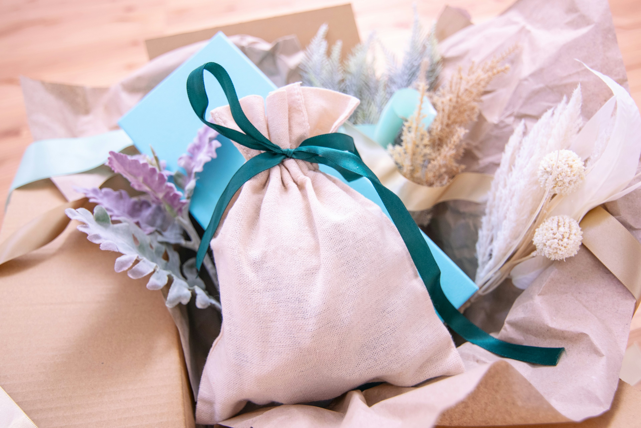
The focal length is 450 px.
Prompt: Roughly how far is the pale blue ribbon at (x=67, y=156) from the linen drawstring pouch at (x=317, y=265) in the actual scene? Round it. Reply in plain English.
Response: The estimated distance from the linen drawstring pouch at (x=317, y=265) to the pale blue ribbon at (x=67, y=156) is 7 inches.

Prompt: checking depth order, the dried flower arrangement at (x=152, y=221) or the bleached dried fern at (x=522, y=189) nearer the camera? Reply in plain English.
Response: Depth-wise, of the dried flower arrangement at (x=152, y=221) and the bleached dried fern at (x=522, y=189), the nearer is the bleached dried fern.

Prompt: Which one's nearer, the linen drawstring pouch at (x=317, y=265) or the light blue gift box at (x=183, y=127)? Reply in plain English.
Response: Looking at the linen drawstring pouch at (x=317, y=265) and the light blue gift box at (x=183, y=127), what sits nearer the lens is the linen drawstring pouch.

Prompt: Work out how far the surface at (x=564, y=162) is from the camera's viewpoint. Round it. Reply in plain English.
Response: The range from the camera to the surface at (x=564, y=162) is 8 inches.

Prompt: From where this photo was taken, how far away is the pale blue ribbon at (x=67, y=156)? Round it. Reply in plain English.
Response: The camera is separated from the pale blue ribbon at (x=67, y=156) by 11 inches.

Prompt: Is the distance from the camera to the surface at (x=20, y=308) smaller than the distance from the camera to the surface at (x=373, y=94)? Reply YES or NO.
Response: YES

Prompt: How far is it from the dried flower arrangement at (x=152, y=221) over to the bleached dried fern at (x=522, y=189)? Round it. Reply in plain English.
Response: The vector from the dried flower arrangement at (x=152, y=221) to the bleached dried fern at (x=522, y=189) has a length of 8 inches.

